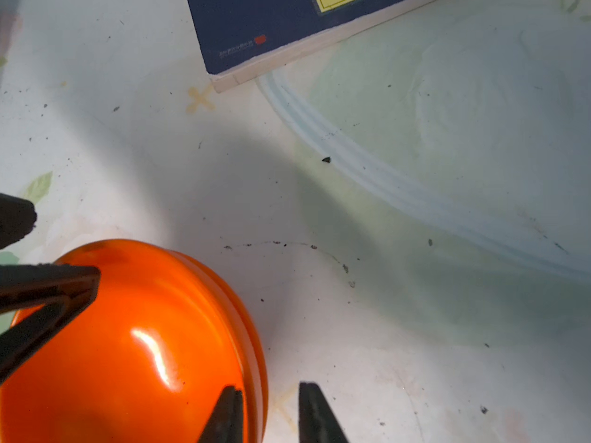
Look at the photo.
* **range to the point at [248, 122]:** 7.9 inches
* **camera-to-point at [351, 248] distance:** 7.3 inches
* **lens-to-point at [234, 278] distance:** 7.4 inches
* **the point at [404, 325] observed depth:** 7.0 inches
* **the point at [351, 248] → the point at [248, 122] length:** 3.9 inches
* **the point at [404, 325] to the point at [234, 245] straight line:** 4.1 inches
* **camera depth of the point at [387, 112]:** 7.7 inches
